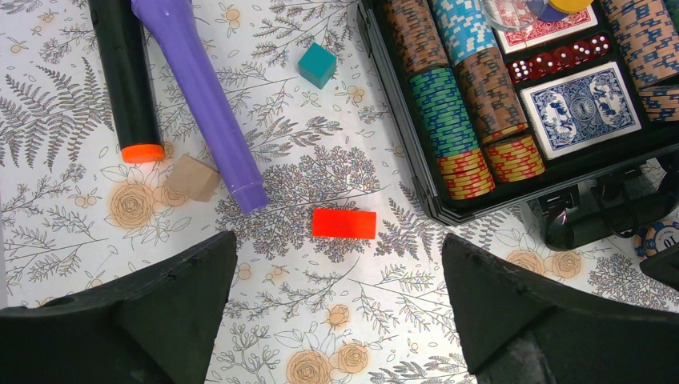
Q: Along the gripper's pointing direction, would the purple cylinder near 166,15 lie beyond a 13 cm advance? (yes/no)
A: Yes
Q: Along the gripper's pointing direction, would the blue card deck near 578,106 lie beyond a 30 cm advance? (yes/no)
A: No
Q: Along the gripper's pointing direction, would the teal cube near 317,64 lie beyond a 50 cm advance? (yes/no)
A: No
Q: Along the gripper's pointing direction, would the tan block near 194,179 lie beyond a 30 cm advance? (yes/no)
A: No
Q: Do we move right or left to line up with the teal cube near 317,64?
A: Left, that's it.
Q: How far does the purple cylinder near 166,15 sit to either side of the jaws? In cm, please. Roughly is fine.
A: Probably 14 cm left.
